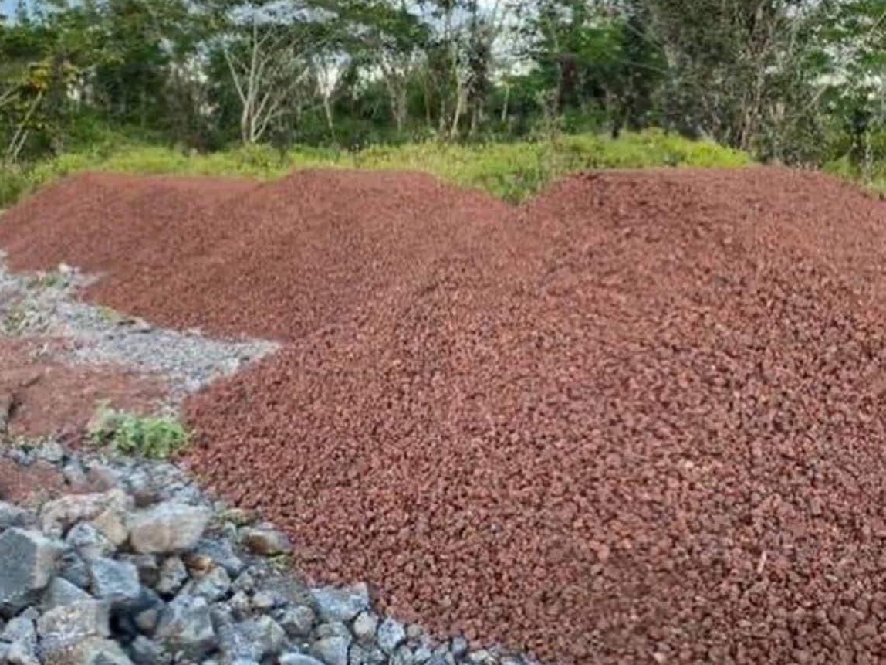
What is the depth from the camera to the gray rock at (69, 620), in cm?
199.9
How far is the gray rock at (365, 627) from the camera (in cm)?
225.6
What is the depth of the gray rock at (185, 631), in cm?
209.0
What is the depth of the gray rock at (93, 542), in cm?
234.2
